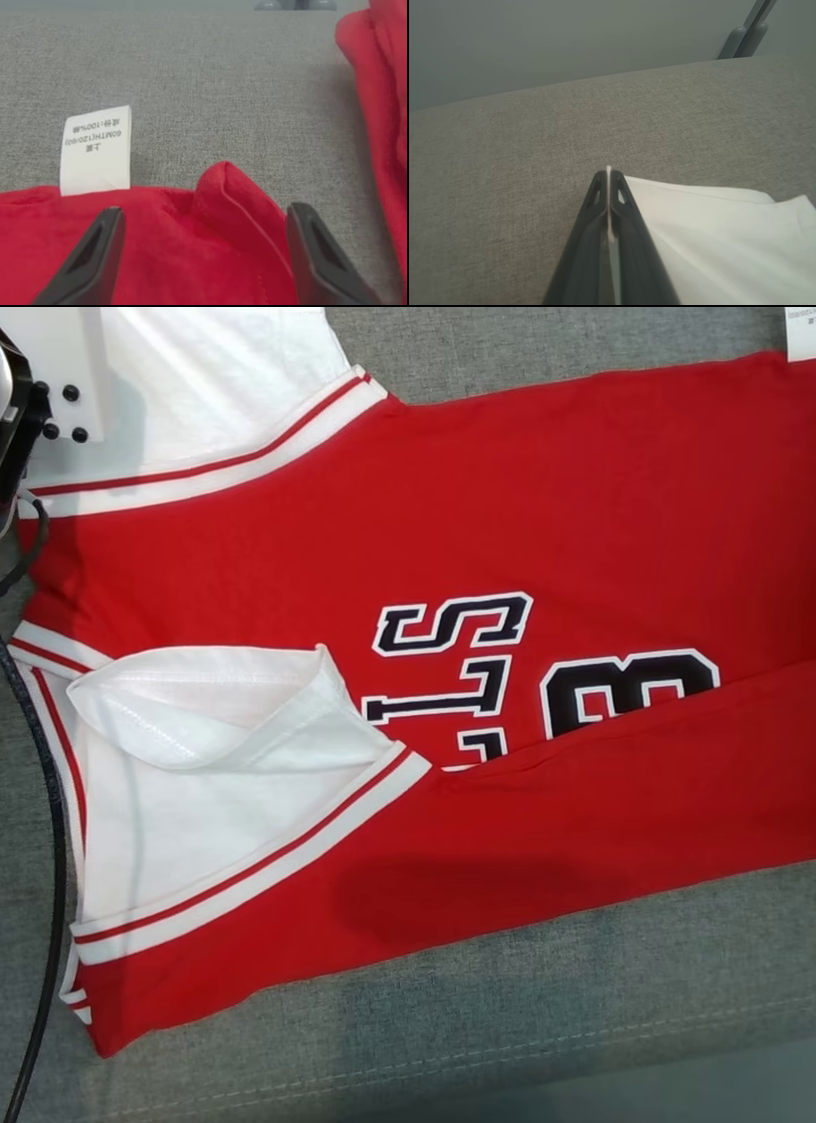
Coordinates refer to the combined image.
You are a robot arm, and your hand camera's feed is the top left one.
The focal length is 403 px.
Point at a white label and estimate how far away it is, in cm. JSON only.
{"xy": [95, 151], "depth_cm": 14.0}
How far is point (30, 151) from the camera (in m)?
0.178
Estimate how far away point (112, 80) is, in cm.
21.6
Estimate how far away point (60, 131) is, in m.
0.186
